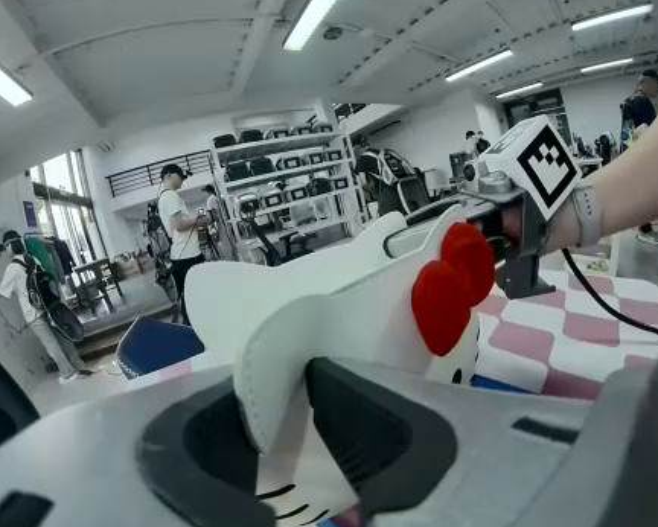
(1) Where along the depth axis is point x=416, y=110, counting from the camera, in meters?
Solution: 4.95 m
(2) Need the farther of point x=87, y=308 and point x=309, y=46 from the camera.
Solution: Point x=87, y=308
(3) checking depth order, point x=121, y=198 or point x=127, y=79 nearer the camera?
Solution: Point x=127, y=79
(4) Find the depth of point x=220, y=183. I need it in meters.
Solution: 2.27 m
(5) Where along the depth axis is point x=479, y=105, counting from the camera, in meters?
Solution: 4.31 m
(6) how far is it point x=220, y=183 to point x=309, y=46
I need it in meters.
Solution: 2.00 m
